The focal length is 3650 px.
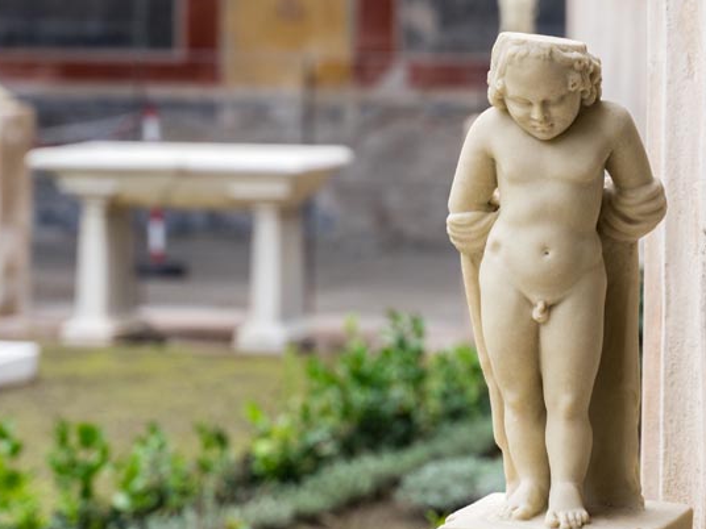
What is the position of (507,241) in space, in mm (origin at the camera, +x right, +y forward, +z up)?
(234, 5524, 35)

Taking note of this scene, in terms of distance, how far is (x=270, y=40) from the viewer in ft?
88.3

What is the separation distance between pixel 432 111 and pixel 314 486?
14.3 metres

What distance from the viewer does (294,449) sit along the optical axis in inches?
488

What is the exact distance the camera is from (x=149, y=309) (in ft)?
69.1

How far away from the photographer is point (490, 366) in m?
5.66

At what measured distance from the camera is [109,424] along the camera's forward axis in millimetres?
14891

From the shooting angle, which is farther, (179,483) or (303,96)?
(303,96)

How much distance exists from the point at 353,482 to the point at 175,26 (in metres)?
15.1

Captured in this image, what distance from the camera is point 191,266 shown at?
25.4m

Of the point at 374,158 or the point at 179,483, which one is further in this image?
the point at 374,158

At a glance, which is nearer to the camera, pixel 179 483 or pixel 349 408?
pixel 179 483

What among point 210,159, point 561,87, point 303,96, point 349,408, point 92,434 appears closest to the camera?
point 561,87

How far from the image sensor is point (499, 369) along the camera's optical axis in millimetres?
5598

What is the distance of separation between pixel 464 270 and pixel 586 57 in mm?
445

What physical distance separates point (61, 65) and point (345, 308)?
6.62 metres

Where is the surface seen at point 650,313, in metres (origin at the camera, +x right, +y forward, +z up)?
(0.50, 6.13, -0.08)

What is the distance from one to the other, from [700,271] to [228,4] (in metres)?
21.4

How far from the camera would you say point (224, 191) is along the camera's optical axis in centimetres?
1843

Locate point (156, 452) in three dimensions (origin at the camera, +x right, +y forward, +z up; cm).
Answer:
(-62, 1145, -59)

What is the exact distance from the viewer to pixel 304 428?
12819mm

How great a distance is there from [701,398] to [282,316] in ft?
42.1

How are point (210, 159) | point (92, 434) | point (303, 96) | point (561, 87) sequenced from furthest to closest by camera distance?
point (303, 96) > point (210, 159) > point (92, 434) > point (561, 87)
